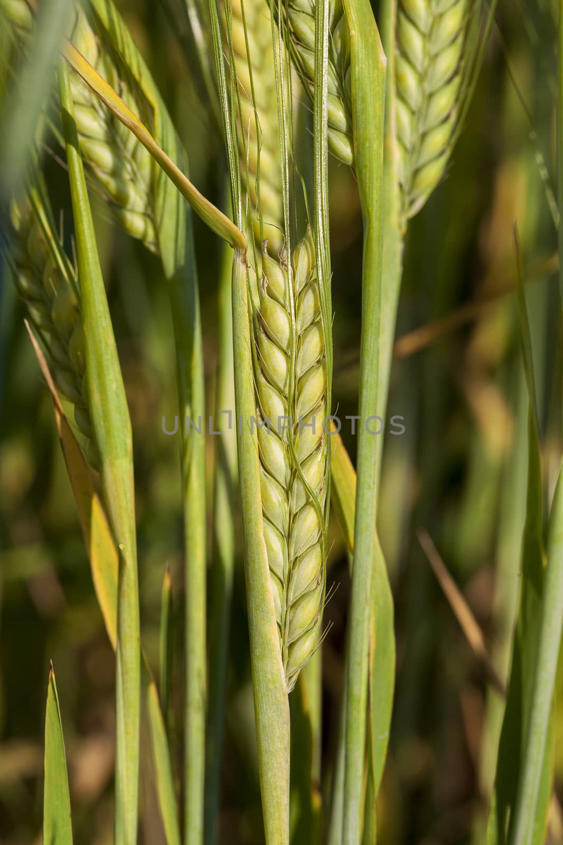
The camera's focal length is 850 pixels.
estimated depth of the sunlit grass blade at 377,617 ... 148 millimeters
